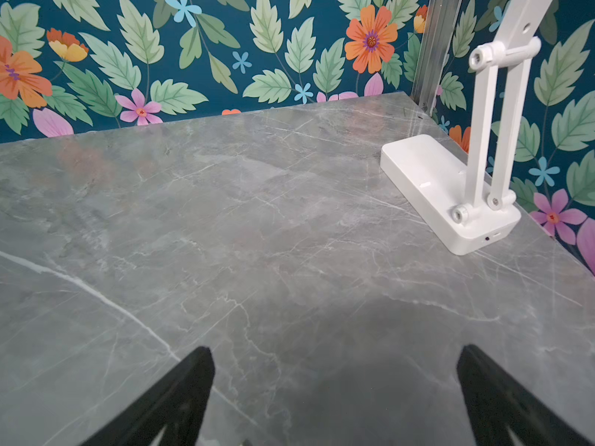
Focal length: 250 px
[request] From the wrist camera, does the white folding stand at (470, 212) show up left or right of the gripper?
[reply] That's right.
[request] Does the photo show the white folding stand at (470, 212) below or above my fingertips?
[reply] In the photo, the white folding stand at (470, 212) is above the fingertips.
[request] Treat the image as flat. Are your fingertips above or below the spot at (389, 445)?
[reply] In the image, the fingertips are above the spot at (389, 445).
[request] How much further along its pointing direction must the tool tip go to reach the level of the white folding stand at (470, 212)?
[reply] It's 0.126 metres.
